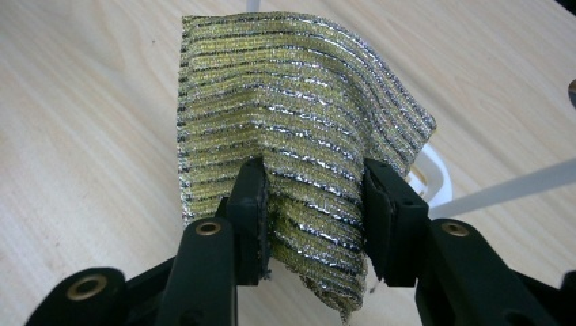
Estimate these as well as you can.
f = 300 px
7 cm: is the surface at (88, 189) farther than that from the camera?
yes
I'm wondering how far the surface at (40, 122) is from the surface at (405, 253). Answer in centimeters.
20.8
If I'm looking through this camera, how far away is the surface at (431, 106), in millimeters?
223
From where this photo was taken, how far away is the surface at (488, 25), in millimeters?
267
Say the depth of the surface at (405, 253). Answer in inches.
3.0
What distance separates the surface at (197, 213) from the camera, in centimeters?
10.1
